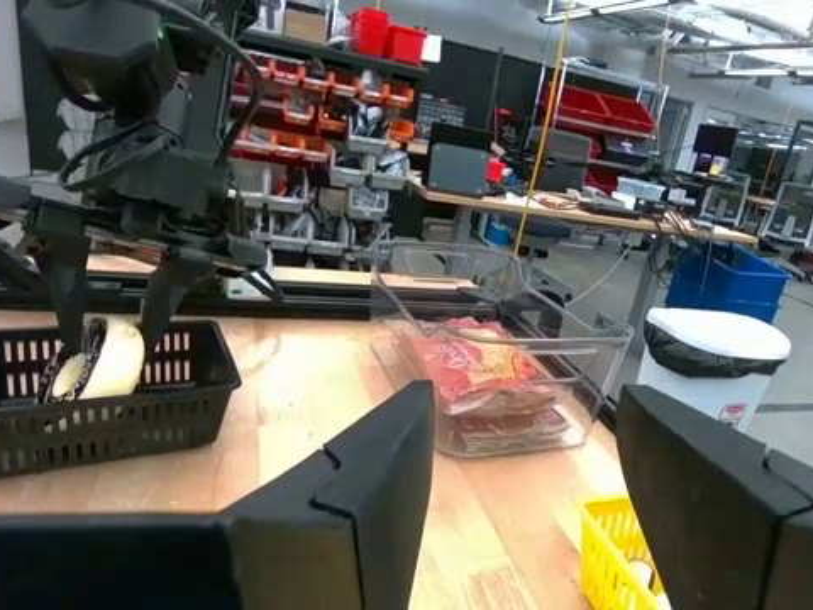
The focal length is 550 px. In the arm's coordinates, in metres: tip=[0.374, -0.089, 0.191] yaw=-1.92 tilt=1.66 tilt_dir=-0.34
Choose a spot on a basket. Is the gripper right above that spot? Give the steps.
Basket: pixel (17, 438)
Going straight down, the gripper lands: below the picture
Offset right in the picture ≈ -0.243 m
Offset up in the picture ≈ 0.173 m
Picture right, in the arm's axes = (cos(yaw), sin(yaw)) = (cos(-1.92), sin(-1.92)) = (-0.342, -0.940)
Picture up, in the arm's axes = (-sin(yaw), cos(yaw)) = (0.940, -0.342)
Move = offset right · picture right + offset up · picture up = -0.243 · (-0.342, -0.940) + 0.173 · (0.940, -0.342) = (0.246, 0.169) m
Target = tip + move = (0.374, -0.089) + (0.246, 0.169) = (0.620, 0.080) m
Length of the move = √(0.246² + 0.169²) = 0.298 m
Lined up (within 0.02 m)? 0.298 ≥ 0.02, so no
